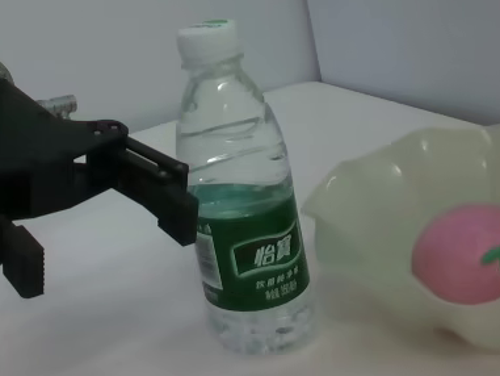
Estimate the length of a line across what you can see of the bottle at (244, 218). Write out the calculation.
True span ≈ 17.8 cm
Edges: (207, 21), (270, 352)
Apparent span = √((270 − 207)² + (352 − 21)²) = 337 px
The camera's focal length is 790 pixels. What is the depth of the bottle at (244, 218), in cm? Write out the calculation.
Depth = focal length × true span / apparent span = 790 × 17.8 / 337 = 41.7 cm
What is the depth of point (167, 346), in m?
0.458
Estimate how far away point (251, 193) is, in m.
0.406
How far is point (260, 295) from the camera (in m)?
0.413
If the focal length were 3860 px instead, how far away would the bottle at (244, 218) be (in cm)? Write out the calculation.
Depth = focal length × true span / apparent span = 3860 × 17.8 / 337 = 203.9 cm
